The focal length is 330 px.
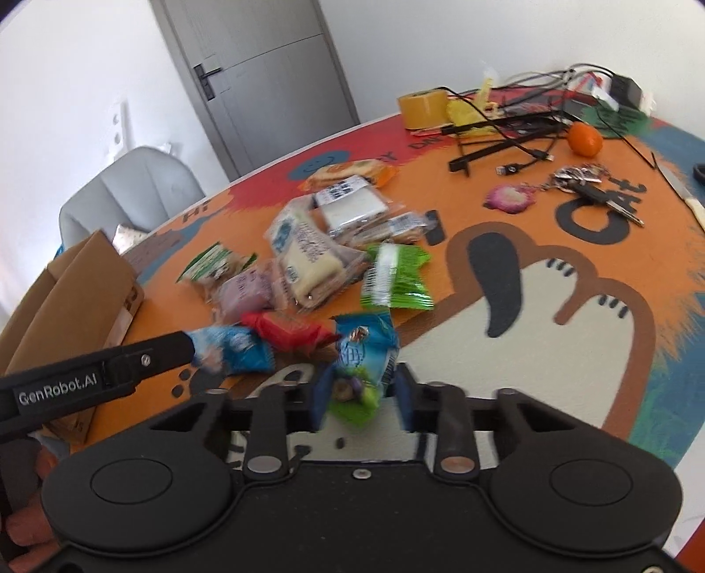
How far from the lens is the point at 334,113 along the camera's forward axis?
1.80 metres

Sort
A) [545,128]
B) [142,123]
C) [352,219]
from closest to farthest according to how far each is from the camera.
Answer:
[352,219], [545,128], [142,123]

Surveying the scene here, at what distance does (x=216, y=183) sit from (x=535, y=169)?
1885 mm

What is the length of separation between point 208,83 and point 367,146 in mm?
1590

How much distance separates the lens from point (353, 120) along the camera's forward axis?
73.47 inches

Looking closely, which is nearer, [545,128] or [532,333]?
[532,333]

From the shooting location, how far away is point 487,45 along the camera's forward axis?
644 mm

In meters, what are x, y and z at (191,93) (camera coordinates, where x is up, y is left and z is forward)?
(1.094, 0.941, 1.403)

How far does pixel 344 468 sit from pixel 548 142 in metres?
0.41

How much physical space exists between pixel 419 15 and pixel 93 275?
3.735 feet

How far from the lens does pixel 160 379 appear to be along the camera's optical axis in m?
0.22

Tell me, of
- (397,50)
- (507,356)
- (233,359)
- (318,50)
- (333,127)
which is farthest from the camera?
(333,127)

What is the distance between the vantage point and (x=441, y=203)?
0.28 m

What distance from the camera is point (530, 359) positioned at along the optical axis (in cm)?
15.4

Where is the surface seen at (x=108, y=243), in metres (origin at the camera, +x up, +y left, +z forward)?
(0.050, 0.270, 0.273)

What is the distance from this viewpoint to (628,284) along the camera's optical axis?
161mm

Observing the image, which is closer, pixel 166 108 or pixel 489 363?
pixel 489 363

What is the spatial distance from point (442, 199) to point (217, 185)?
1840 millimetres

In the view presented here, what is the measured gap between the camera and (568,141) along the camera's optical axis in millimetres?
290

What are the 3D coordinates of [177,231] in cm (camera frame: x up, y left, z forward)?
(9.3, 28.9, 45.4)

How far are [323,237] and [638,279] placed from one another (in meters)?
0.22

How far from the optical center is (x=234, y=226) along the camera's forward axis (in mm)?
384

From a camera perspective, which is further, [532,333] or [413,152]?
[413,152]
